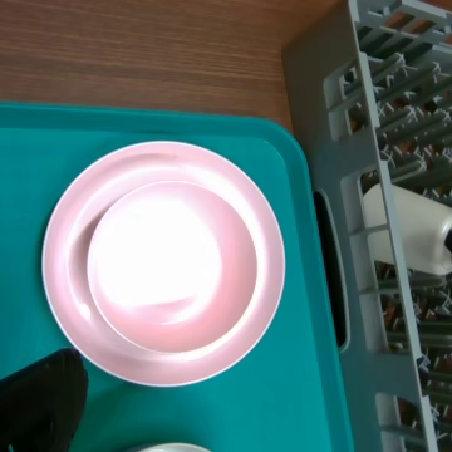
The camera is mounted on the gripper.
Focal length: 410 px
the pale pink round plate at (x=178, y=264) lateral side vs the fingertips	Left
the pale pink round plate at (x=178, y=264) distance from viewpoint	324 millimeters
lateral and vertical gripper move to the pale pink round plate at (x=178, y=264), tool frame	Left by 82 millimeters and down by 97 millimeters
